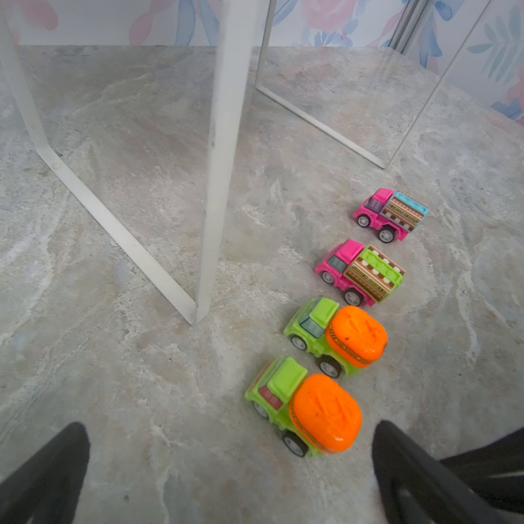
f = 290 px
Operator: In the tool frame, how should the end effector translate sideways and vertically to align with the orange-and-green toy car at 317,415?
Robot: right by 1.6 in / down by 1.0 in
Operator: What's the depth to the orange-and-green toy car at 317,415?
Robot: 5.1 in
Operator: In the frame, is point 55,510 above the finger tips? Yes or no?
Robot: no
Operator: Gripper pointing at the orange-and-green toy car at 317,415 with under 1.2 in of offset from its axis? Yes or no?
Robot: no
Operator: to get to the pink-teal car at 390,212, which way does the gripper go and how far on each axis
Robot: right by 5.4 in / up by 0.6 in / forward by 7.0 in
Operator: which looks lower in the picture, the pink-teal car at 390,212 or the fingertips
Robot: the fingertips
